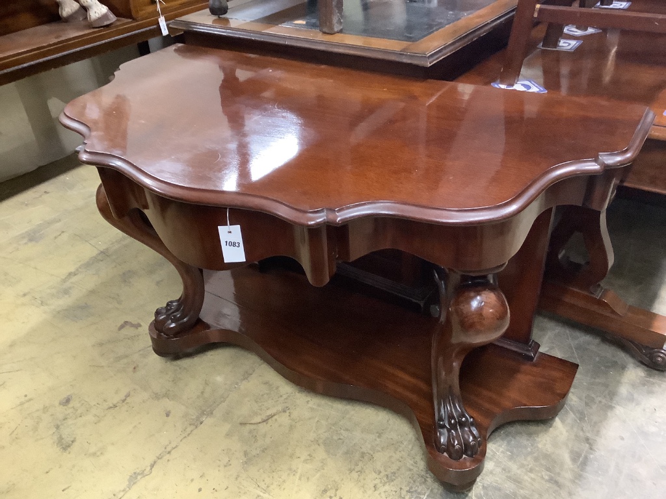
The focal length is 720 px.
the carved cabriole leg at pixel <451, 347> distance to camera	1.55 m
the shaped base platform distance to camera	1.88 m
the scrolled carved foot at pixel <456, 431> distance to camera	1.63 m
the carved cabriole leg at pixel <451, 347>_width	0.15 m
